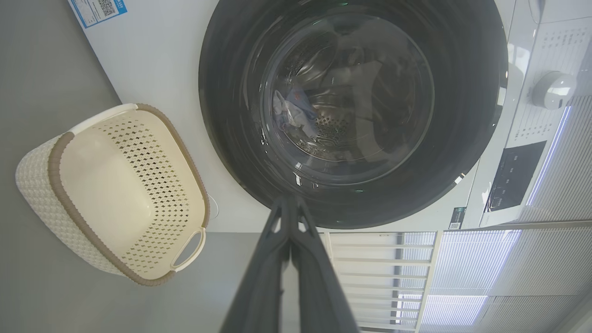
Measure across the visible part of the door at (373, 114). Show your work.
Actual size ≈ 45.4 cm
Endpoints: (202, 114), (494, 114)
Size in pixels = 494 - 202 = 292 px
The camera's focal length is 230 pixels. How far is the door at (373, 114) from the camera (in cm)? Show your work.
Distance from the camera = focal length × actual size / size in pixels = 230 × 45.4 / 292 = 35.8 cm
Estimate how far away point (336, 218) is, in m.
0.465
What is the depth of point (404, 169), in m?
0.402
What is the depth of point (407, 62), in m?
0.345
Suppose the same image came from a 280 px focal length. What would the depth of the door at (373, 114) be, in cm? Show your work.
Distance from the camera = focal length × actual size / size in pixels = 280 × 45.4 / 292 = 43.5 cm
